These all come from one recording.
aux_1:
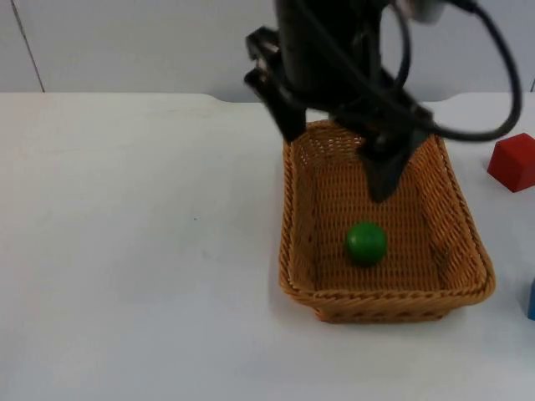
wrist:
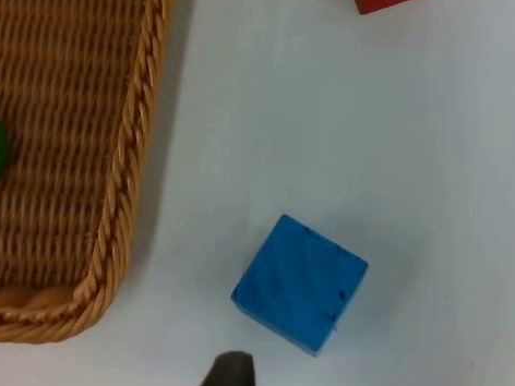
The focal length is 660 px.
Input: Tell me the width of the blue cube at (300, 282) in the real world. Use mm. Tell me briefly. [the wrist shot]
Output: Something like 50 mm.
